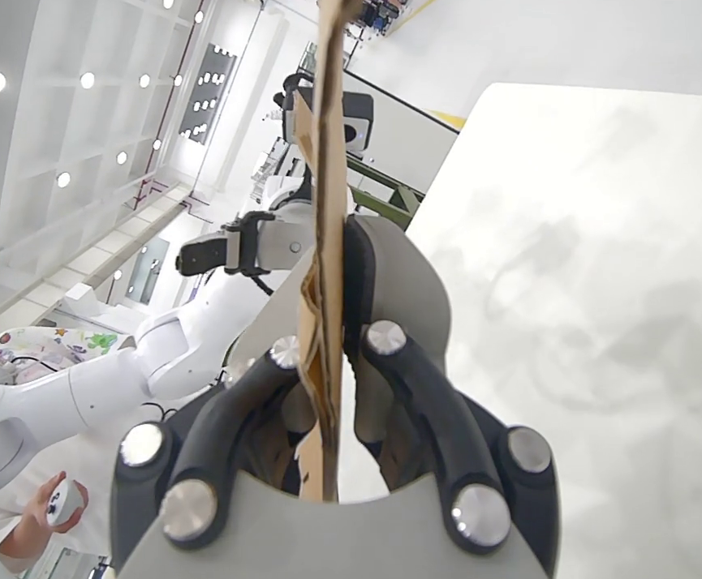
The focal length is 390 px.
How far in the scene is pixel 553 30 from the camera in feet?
4.72

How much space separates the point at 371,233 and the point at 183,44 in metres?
7.10

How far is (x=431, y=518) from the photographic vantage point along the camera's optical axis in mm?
62

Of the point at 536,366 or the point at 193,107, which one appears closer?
the point at 536,366

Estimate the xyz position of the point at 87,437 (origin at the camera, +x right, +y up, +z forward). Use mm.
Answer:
(-528, -295, 794)

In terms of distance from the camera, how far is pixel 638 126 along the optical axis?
10.60 inches

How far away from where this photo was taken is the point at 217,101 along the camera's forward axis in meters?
5.76

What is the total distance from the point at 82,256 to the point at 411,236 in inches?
251.61

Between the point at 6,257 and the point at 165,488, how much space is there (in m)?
6.14

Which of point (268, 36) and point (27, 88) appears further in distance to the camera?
point (268, 36)

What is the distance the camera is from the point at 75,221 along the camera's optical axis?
5415 millimetres

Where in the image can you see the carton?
[330,100]

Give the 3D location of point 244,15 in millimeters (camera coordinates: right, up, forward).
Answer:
(-1623, 4153, 5246)

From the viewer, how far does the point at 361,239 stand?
0.10 m

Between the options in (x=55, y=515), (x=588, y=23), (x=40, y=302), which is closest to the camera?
(x=55, y=515)

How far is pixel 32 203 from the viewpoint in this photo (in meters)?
4.65

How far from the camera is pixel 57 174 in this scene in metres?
4.75

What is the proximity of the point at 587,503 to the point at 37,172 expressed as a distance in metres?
6.02
